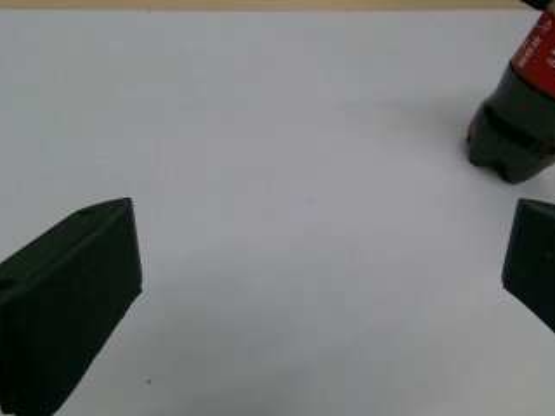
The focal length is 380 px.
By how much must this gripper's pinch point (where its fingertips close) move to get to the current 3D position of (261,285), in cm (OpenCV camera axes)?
(-2.3, 3.3, 6.2)

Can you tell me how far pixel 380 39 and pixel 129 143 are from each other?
0.254m

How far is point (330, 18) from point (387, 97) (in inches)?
4.84

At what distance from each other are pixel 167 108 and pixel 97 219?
17.1 cm

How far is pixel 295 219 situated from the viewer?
0.199m

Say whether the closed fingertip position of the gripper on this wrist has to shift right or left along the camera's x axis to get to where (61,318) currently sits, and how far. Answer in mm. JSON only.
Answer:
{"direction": "left", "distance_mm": 53}

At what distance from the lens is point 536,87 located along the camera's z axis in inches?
8.16

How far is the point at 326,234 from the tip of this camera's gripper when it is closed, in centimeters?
8.6

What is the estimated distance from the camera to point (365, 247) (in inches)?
7.68

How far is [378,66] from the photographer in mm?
314

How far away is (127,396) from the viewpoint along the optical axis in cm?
13.8

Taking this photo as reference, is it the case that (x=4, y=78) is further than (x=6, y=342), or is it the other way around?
(x=4, y=78)

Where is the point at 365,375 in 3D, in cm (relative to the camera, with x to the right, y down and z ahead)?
(3.7, 7.0, 15.4)

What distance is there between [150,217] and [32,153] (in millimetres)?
73

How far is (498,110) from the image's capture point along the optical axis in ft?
0.758

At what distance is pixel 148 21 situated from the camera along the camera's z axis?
0.296 m

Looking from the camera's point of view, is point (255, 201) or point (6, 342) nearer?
point (6, 342)

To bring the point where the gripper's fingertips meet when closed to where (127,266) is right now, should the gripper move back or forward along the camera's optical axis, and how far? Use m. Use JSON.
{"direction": "back", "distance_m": 0.024}

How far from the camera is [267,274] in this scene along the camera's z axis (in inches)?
6.95

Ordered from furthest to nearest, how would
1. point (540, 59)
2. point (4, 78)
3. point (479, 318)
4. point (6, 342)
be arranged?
point (4, 78) > point (540, 59) > point (479, 318) > point (6, 342)

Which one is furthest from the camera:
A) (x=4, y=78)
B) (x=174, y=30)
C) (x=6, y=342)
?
(x=174, y=30)

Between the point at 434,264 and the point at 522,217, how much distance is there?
0.116m

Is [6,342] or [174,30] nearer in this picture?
[6,342]

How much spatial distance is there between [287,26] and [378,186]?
7.38 inches

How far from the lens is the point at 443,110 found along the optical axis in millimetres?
289

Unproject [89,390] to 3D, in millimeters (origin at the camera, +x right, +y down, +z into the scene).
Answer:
(-67, 65, 137)

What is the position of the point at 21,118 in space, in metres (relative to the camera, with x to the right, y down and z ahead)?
(-0.140, -0.049, 0.212)
